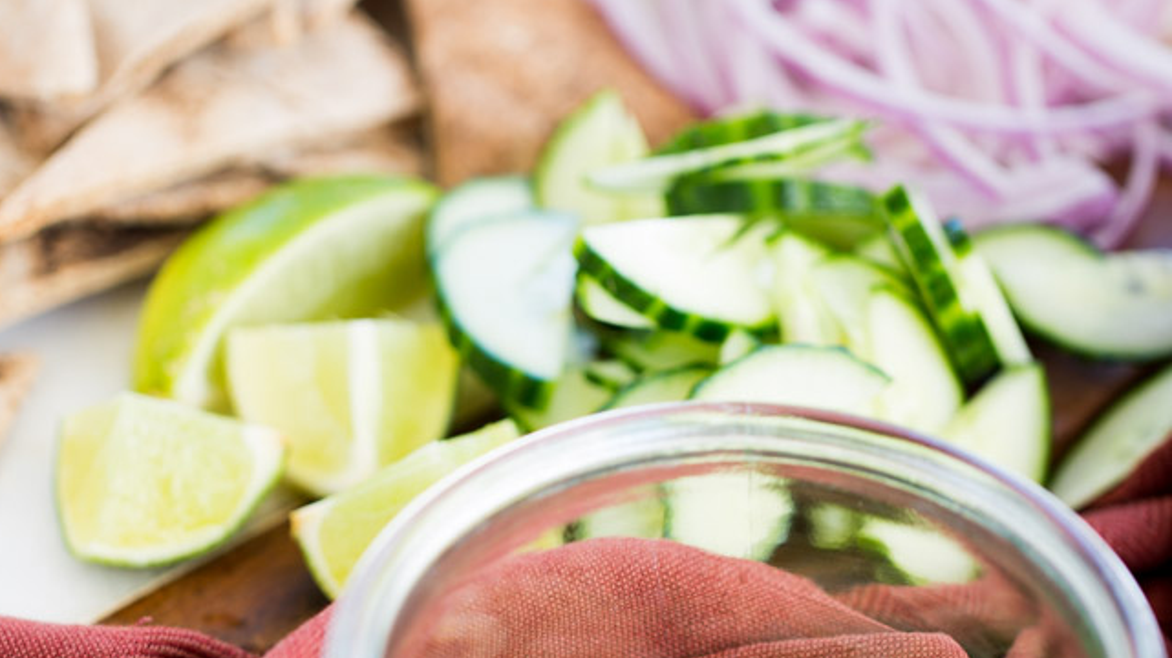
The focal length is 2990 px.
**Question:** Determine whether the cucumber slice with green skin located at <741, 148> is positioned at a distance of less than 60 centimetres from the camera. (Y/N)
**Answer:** Y

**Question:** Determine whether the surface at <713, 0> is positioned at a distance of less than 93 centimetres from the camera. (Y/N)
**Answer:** Y

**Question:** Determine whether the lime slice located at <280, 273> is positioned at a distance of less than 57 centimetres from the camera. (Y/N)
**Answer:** Y

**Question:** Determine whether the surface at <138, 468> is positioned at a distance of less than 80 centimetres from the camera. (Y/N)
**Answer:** Y

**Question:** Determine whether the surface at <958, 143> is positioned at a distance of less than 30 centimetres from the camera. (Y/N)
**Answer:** N

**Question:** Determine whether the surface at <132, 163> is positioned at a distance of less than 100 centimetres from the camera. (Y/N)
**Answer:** Y

